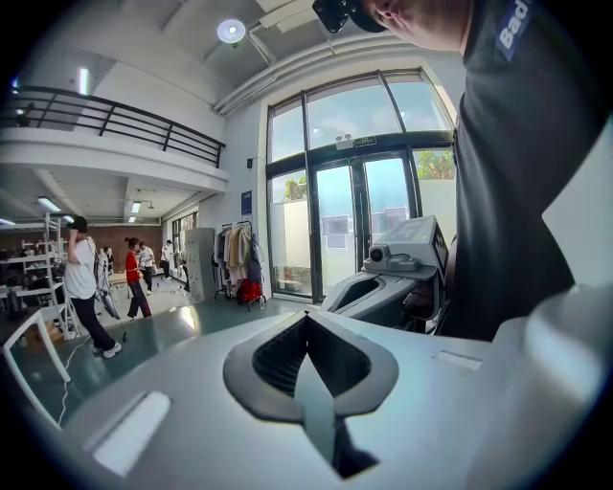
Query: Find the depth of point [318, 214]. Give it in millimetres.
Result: 2081 millimetres
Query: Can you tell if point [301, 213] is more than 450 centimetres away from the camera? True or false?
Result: false
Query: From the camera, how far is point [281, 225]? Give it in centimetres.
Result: 237.2 centimetres
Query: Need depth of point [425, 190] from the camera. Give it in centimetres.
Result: 145.4 centimetres
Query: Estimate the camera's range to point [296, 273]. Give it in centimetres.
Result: 231.1 centimetres
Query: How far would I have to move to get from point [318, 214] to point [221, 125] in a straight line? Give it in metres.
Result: 3.070 metres
